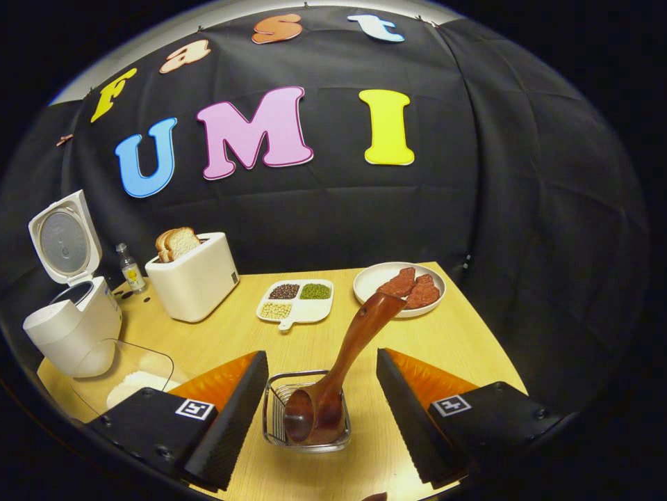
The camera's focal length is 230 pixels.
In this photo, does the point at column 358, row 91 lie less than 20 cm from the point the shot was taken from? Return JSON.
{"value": false}
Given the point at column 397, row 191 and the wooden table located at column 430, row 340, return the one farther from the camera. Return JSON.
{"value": "point at column 397, row 191"}
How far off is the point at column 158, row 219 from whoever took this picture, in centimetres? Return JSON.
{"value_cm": 62.7}
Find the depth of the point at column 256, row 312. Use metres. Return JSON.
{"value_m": 0.430}
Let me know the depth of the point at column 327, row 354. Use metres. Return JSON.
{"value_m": 0.322}
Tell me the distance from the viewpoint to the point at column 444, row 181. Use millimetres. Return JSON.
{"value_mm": 648}
